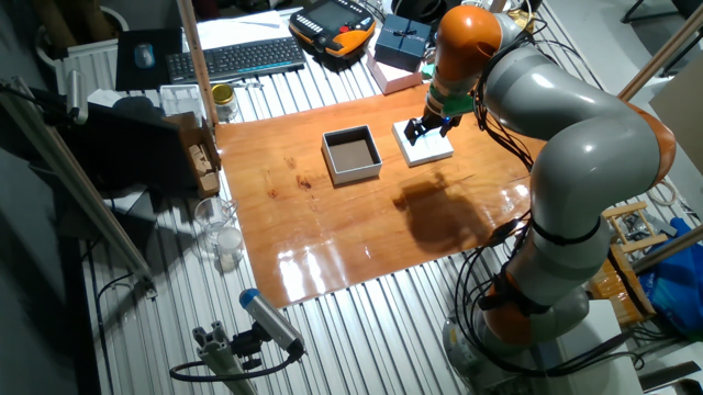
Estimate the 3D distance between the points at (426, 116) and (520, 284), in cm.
49.0
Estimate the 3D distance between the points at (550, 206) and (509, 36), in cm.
42.4
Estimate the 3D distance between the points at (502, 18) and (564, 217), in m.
0.470
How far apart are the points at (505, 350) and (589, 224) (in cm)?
36.0
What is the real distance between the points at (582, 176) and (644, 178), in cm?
9.7
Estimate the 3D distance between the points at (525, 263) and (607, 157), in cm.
28.1
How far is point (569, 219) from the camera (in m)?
0.753
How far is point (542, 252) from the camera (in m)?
0.865
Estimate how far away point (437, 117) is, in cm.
120.4
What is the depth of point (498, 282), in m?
0.971
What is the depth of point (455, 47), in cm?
97.4
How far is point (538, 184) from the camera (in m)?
0.753
